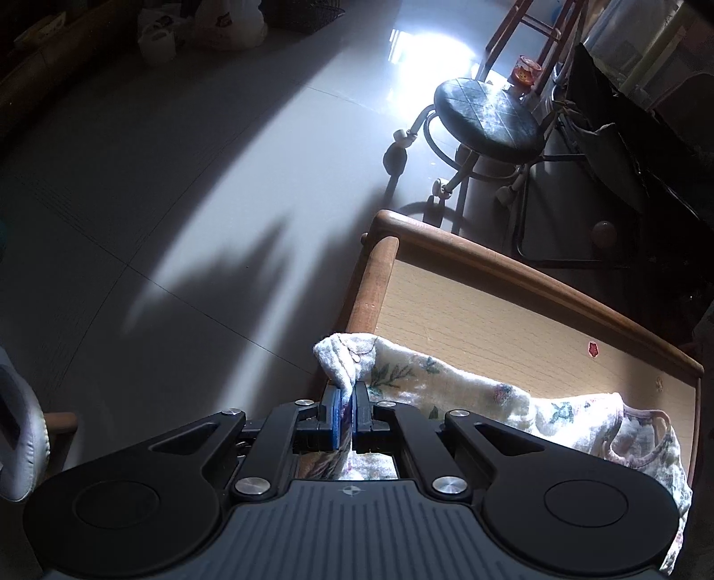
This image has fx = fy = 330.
Could you estimate how much farther the spot at (623, 243) is from the camera than the spot at (277, 308), in centimetres? Answer in JSON.
Answer: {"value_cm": 28.5}
I want to know how far the spot at (285, 464) is from the camera. Measure in centimetres. Answer in JSON.
Answer: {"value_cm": 6.8}
When you look at this photo, can you tell me which of the two, the spot at (200, 80) or the spot at (294, 316), is positioned farther away from the camera that took it? Answer in JSON.
Answer: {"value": "spot at (200, 80)"}
Which object lies further away from the lens, the spot at (101, 136) or the spot at (616, 379)? Answer in JSON.
Answer: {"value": "spot at (101, 136)"}
Can you estimate how far the spot at (285, 464) is from the spot at (616, 379), in centimetres? Answer in JSON.
Answer: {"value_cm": 32.0}
Estimate the real-world distance between the spot at (623, 243) and the spot at (200, 80). Measure in centimetres. Answer in JSON.
Answer: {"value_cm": 173.5}
